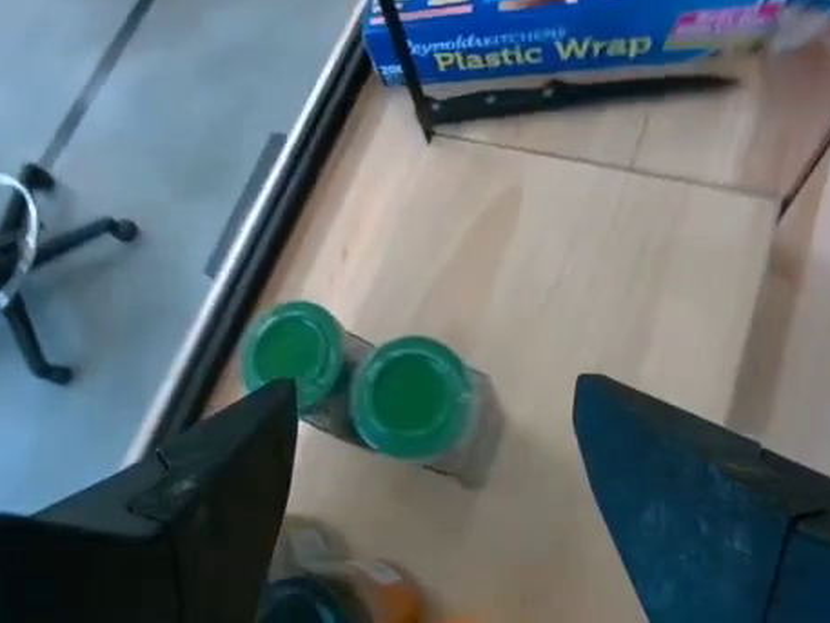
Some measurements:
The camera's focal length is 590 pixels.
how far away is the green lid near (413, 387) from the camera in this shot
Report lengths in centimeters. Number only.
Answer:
20.9
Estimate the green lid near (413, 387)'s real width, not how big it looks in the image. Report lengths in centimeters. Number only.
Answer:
4.3
